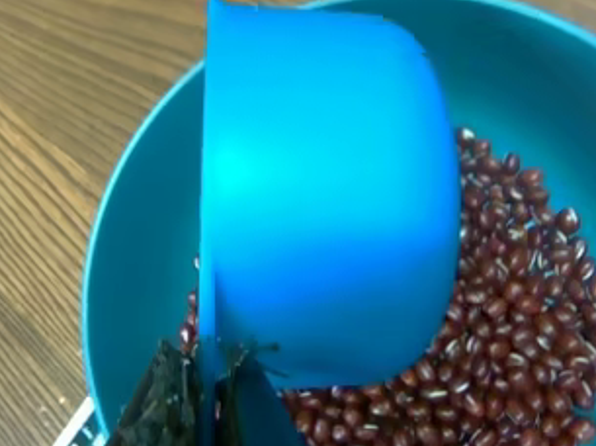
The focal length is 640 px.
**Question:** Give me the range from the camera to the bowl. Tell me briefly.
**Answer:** 185 millimetres from the camera.

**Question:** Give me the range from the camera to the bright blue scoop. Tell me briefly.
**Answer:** 106 millimetres from the camera.

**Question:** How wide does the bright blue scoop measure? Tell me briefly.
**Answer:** The bright blue scoop: about 45 millimetres.

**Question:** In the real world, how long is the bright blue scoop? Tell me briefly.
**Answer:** 72 millimetres or so.

